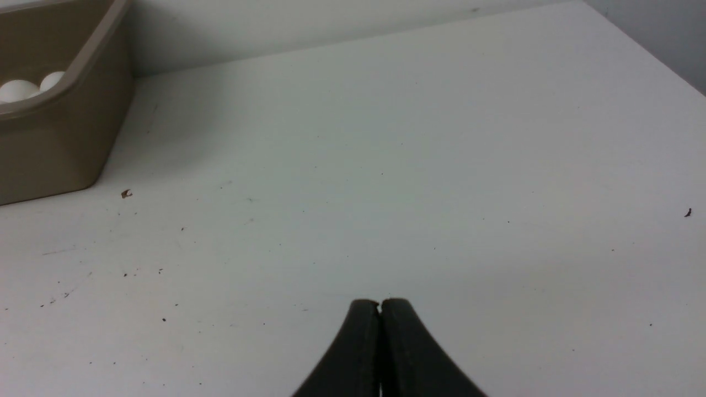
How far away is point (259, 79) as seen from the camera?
0.501 metres

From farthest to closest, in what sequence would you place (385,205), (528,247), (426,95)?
(426,95) > (385,205) > (528,247)

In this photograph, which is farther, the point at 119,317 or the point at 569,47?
the point at 569,47

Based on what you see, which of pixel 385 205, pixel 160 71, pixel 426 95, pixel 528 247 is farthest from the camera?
pixel 160 71

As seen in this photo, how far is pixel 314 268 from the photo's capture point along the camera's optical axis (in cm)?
30.8

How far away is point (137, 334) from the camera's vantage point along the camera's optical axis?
0.288 m

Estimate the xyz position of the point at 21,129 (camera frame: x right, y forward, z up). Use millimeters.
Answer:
(-228, 334, 52)

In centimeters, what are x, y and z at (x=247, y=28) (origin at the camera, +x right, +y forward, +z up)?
(-12.2, 52.9, 18.8)

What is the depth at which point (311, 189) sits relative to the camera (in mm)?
364

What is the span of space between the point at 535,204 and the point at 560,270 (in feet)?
0.183

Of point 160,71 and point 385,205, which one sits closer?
point 385,205

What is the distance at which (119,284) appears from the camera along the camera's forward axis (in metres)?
0.319

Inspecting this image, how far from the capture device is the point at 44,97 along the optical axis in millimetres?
321

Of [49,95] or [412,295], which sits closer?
[412,295]

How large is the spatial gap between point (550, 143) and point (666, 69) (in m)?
0.144

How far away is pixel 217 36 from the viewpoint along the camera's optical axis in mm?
531

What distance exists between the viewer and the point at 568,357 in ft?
0.803

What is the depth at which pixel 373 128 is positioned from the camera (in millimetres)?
413

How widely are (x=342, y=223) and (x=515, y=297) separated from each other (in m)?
0.121

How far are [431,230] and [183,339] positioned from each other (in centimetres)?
16.0

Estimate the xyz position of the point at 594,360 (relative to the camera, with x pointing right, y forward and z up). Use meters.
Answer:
(0.111, 0.242, -0.074)

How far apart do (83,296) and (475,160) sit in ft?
0.908

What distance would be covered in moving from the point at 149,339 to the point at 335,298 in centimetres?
10.7
